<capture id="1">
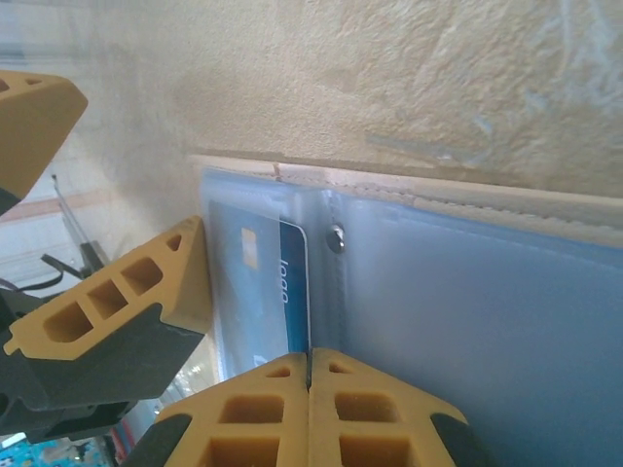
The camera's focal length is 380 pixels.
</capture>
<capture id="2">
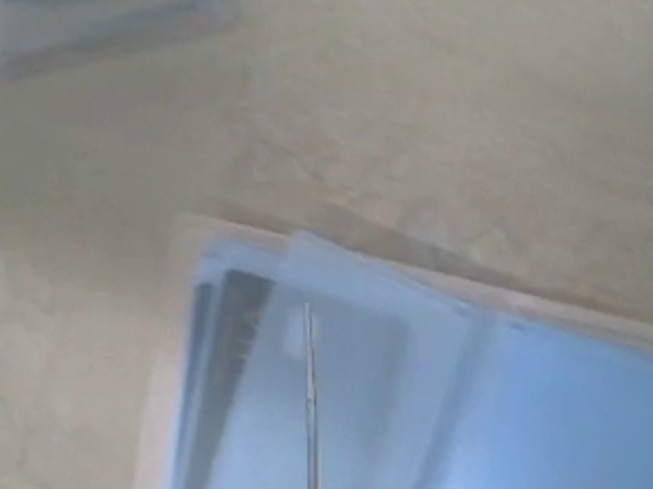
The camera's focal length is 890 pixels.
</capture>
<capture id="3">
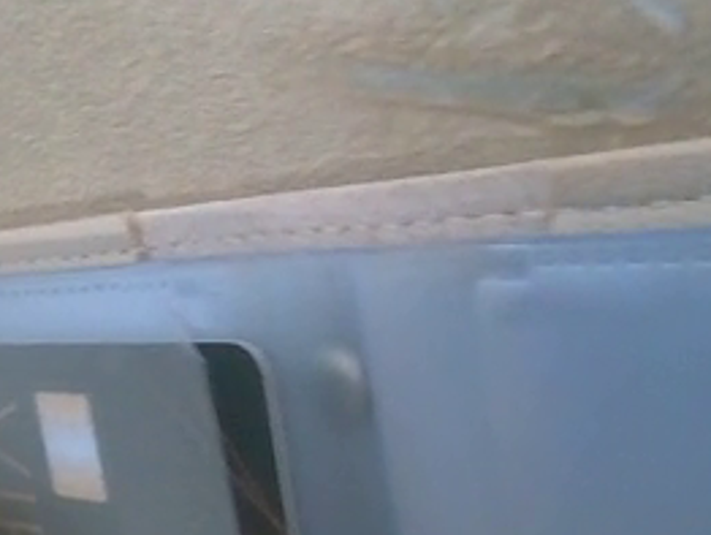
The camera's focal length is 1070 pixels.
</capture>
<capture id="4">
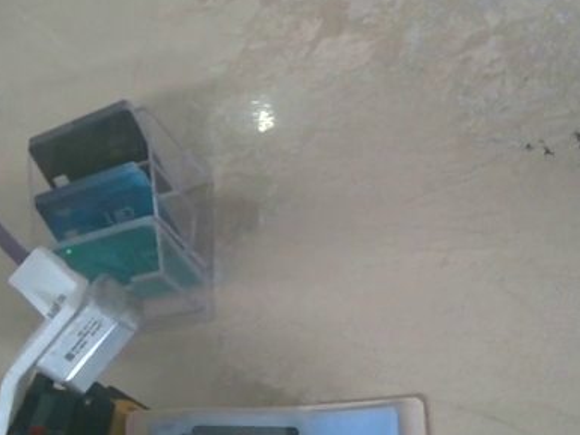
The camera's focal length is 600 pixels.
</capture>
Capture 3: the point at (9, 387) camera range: 115 mm
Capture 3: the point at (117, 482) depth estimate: 106 mm
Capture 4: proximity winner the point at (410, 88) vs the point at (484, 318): The point at (484, 318)
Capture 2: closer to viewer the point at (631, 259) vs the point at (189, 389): The point at (631, 259)
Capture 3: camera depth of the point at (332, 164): 87 mm
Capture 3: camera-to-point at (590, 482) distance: 78 mm
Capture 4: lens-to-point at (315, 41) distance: 395 mm
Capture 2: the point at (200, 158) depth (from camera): 244 mm
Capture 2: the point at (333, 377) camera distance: 209 mm
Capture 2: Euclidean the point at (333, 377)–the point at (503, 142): 67 mm
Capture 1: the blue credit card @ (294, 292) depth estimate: 103 mm
